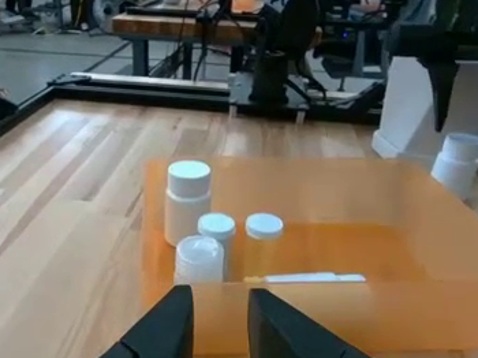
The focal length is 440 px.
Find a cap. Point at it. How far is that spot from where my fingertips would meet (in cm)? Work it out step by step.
Where the fingertips would meet: at (226, 312), depth ≈ 11.0 cm
Cap: at (265, 226), depth ≈ 31.8 cm
Forward = object depth − fingertip depth = 31.8 − 11.0 = 20.8 cm
Right of the fingertips ≈ 4.8 cm
Down from the fingertips ≈ -2.5 cm
Total distance = √(forward² + right² + down²) = √(20.8² + 4.8² + (-2.5)²) = 21.5 cm
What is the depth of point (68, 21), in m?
4.533
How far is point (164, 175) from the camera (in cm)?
40.0
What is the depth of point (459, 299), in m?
0.273
